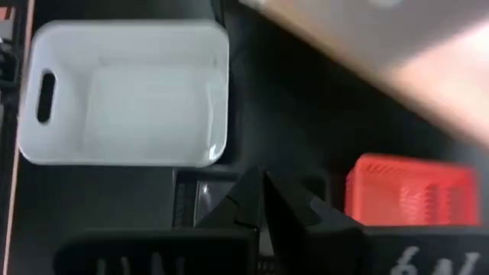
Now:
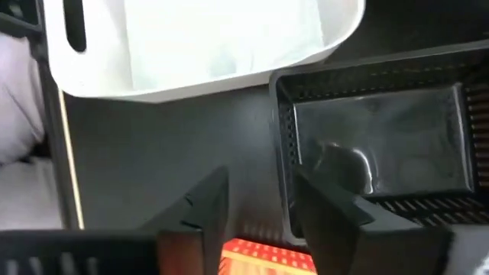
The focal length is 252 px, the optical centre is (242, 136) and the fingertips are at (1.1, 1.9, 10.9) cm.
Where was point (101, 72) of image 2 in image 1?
[58, 139]
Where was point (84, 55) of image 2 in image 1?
[47, 127]
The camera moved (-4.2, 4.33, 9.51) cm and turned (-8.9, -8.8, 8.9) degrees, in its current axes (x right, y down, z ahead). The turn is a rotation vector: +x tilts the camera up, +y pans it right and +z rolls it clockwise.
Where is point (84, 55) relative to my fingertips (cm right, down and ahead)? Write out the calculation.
In image 1: (47, 127)
Lens distortion: small
With the camera's turn undone = (47, 127) rotated by (8.9, 8.8, -8.9) degrees = (99, 115)
Disparity in y = 115 - 55 = 60 px
Pixels from centre = 115 - 136 = -21 px
Depth = (focal length * move down - pixels from centre * move ahead) / disparity = (252 * 4.33 - (-21) * 9.51) / 60 = (1091.16 - (-199.71)) / 60 = 1290.87 / 60 = 21.5 cm
Right of the camera: about -13.7 cm
Down from the camera: about -7.1 cm
Offset = (right, down, depth) - fingertips = (-13.7, -7.1, 21.5) - (1.1, 1.9, 10.9) = (-14.8, -9.0, 10.6) cm
Is that point where the fingertips would close? no
